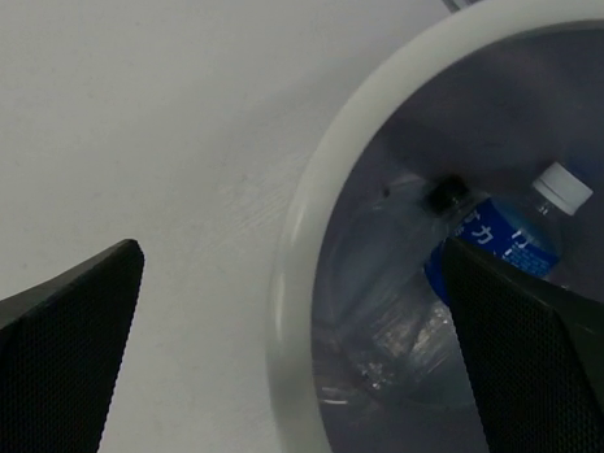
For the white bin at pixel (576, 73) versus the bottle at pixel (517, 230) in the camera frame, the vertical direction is up.
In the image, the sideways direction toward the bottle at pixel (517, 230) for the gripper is right.
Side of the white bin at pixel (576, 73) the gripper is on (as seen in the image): left
